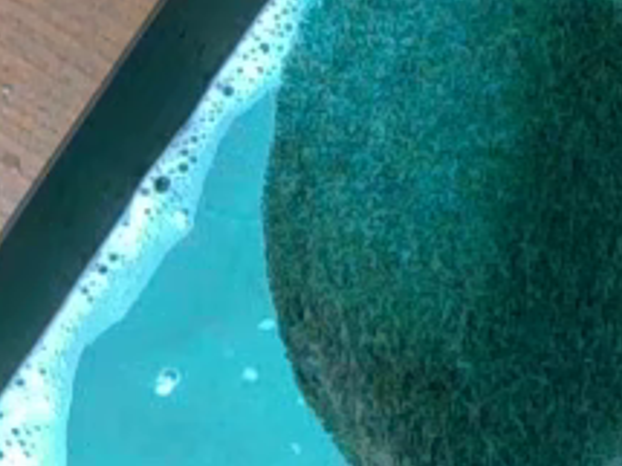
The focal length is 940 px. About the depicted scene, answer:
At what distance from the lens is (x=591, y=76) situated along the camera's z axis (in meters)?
0.09

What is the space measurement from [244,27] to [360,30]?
0.351ft

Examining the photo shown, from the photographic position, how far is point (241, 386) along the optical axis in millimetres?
204

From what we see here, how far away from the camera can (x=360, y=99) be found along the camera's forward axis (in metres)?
0.09

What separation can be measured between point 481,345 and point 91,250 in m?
0.14

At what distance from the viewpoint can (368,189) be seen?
88 millimetres

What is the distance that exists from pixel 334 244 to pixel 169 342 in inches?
4.86

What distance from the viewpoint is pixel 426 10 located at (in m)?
0.09

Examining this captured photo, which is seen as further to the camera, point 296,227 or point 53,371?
point 53,371

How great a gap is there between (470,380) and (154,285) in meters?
0.13

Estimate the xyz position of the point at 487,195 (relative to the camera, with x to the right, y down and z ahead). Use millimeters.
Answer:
(16, -3, 84)

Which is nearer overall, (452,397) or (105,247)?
(452,397)

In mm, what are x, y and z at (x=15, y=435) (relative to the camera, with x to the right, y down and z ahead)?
(-60, 42, 208)

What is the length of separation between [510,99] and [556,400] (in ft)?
0.09

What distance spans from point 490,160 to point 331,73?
19 mm

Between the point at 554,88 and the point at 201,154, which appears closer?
the point at 554,88

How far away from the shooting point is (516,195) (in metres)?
0.08

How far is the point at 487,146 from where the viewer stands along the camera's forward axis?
0.09 meters

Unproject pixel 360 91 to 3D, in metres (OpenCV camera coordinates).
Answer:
(0.005, -0.014, 0.091)

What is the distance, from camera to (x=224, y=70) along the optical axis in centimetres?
20.2

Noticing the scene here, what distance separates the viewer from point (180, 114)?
0.20m
